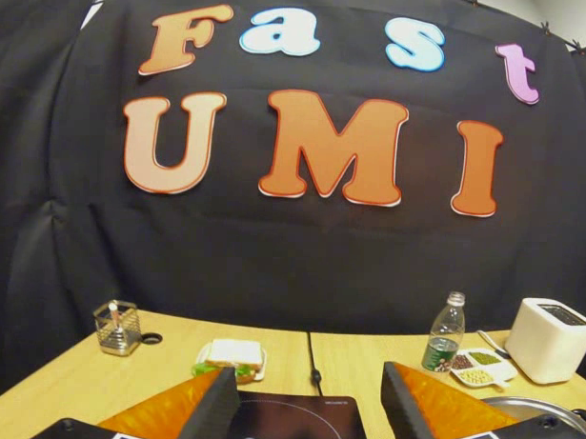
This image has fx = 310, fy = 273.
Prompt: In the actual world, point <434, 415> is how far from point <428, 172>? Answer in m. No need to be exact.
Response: 0.72 metres

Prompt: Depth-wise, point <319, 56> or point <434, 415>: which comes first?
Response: Point <434, 415>

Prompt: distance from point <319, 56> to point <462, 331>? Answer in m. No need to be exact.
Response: 0.78 metres

